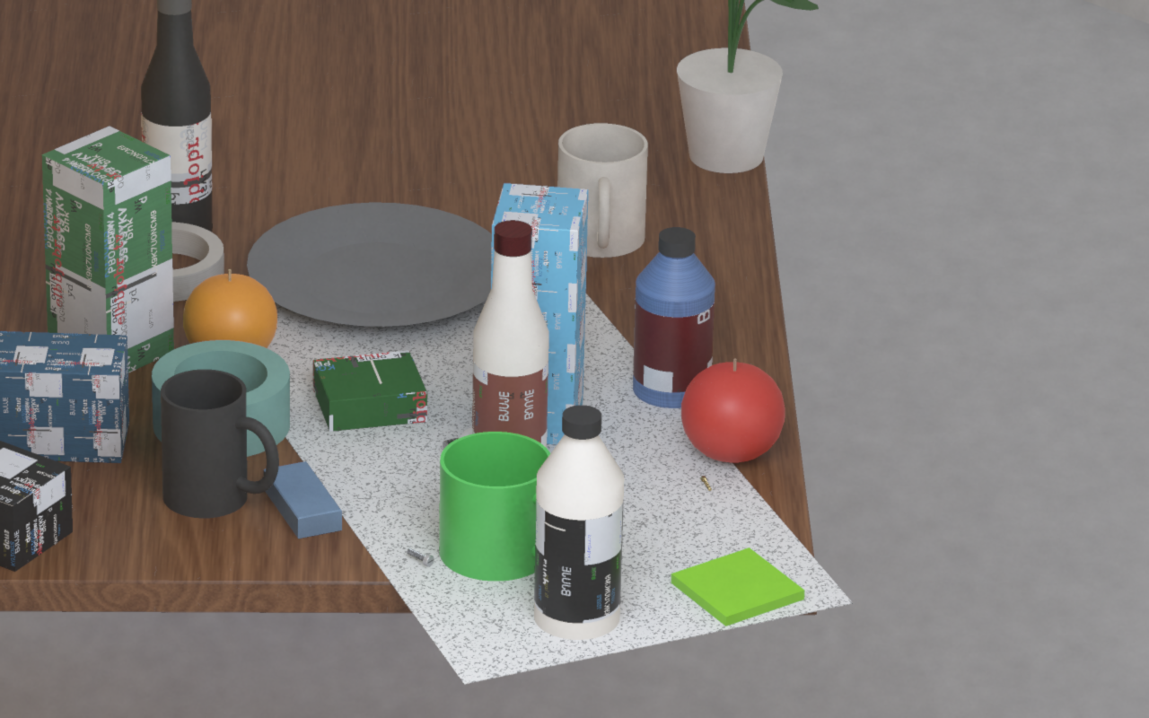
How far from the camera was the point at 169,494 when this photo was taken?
4167 mm

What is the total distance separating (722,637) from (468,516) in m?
1.756

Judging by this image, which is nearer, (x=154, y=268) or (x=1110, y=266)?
(x=154, y=268)

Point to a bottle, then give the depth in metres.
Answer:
[672,320], 4.289 metres

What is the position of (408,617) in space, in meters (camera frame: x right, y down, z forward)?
(-0.184, 0.286, 5.817)

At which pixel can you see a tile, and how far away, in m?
[737,586], 4.071 m

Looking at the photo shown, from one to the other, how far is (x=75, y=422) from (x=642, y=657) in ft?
5.362

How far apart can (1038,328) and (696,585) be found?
2414 mm

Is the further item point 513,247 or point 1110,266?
point 1110,266

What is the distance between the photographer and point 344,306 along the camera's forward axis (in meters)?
4.462

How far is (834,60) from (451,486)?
3079 mm

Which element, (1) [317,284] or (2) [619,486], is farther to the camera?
(1) [317,284]

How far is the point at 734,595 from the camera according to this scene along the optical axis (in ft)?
13.319

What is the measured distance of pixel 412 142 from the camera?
4744 millimetres

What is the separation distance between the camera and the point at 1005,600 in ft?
19.269

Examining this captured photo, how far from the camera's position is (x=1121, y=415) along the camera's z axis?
6.243 metres

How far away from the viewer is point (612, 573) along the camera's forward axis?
4001mm

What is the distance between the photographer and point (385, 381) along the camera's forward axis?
4299 millimetres

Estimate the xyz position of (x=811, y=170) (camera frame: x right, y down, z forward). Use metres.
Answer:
(0.306, -0.245, 6.785)
